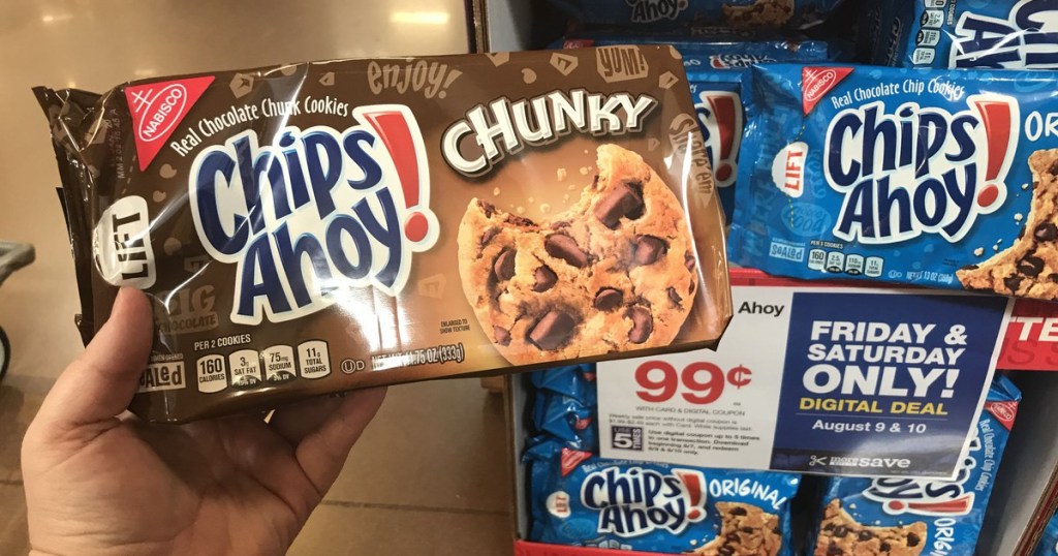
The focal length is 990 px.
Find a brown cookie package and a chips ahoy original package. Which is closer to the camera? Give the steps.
Brown cookie package: at (395, 220), depth: about 40.6 cm
Chips ahoy original package: at (640, 488), depth: about 57.7 cm
Comparison: 40.6 < 57.7
Closer to the camera: brown cookie package
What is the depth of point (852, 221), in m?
0.45
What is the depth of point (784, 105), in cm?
44.9
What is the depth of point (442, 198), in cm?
40.8
